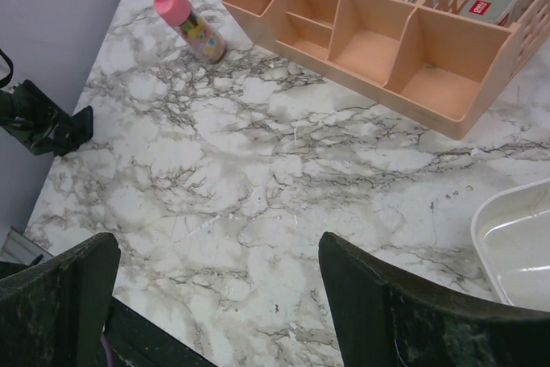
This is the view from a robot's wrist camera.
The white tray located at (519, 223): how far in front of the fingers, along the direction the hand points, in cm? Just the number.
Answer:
9.2
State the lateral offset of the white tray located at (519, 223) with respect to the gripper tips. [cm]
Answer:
right: 25.7
